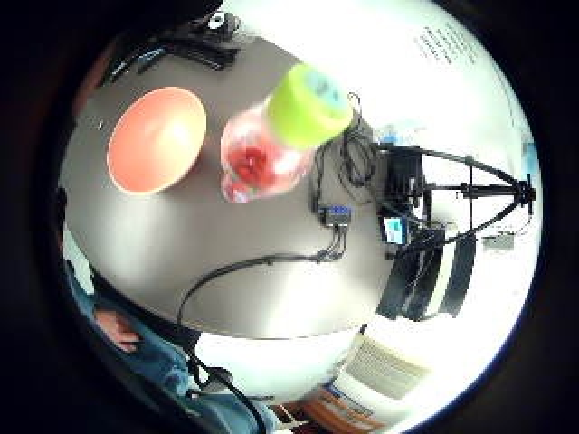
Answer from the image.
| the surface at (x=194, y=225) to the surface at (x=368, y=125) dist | 59.2 cm |
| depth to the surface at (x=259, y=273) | 23.4 cm |
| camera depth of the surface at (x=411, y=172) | 35.7 cm |
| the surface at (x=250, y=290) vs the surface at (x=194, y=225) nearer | The surface at (x=194, y=225) |
